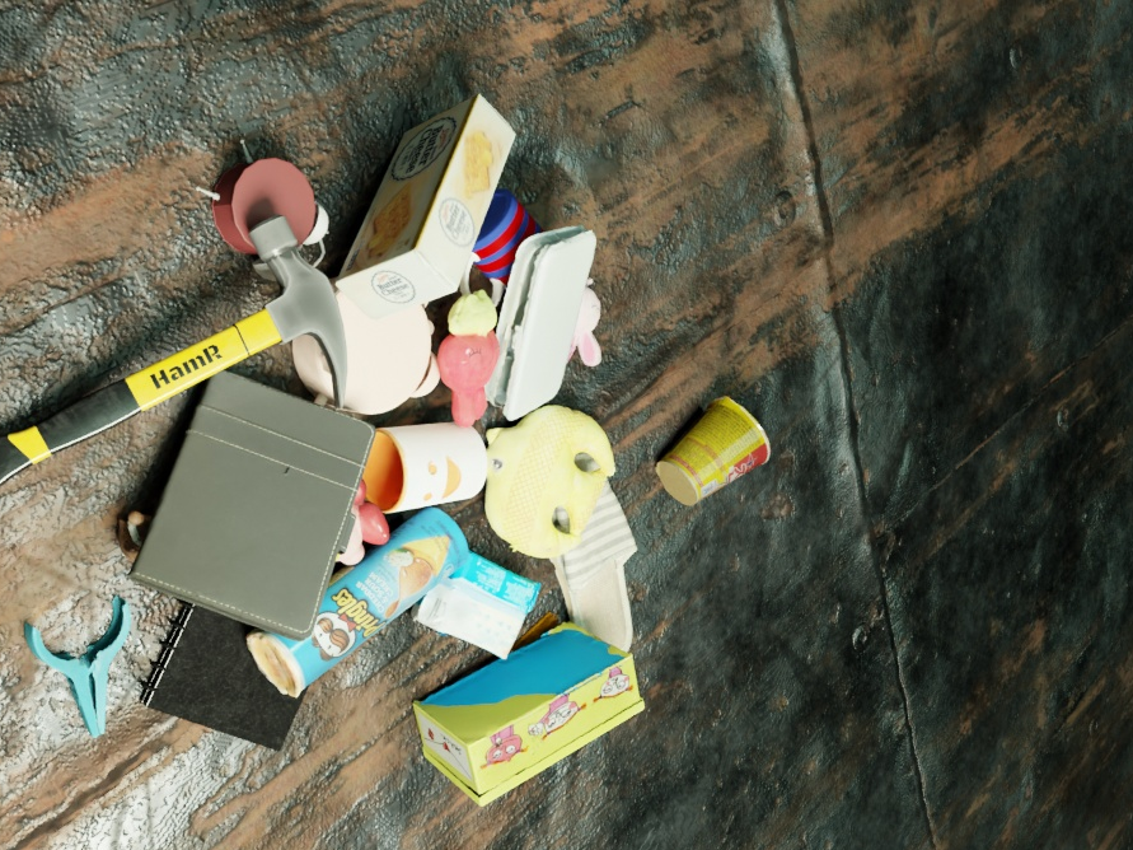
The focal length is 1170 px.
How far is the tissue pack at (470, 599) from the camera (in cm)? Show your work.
Edge pixels: (426, 593), (518, 636)
Real size ≈ 10.8 cm
Size in pixels = sqrt((518 - 426)^2 + (636 - 593)^2) = 102 px
Distance = focal length * real size / size in pixels = 1170 * 10.8 / 102 = 123.9 cm
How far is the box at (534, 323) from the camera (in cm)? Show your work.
Edge pixels: (559, 228), (515, 420)
Real size ≈ 20.2 cm
Size in pixels = sqrt((559 - 515)^2 + (420 - 228)^2) = 197 px
Distance = focal length * real size / size in pixels = 1170 * 20.2 / 197 = 120.0 cm
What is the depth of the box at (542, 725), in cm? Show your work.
Edge pixels: (429, 762), (628, 652)
Real size ≈ 24.4 cm
Size in pixels = sqrt((628 - 429)^2 + (762 - 652)^2) = 227 px
Distance = focal length * real size / size in pixels = 1170 * 24.4 / 227 = 125.8 cm
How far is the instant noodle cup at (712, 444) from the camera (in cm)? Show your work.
Edge pixels: (753, 416), (675, 499)
Real size ≈ 13.9 cm
Size in pixels = sqrt((753 - 675)^2 + (499 - 416)^2) = 114 px
Distance = focal length * real size / size in pixels = 1170 * 13.9 / 114 = 142.7 cm
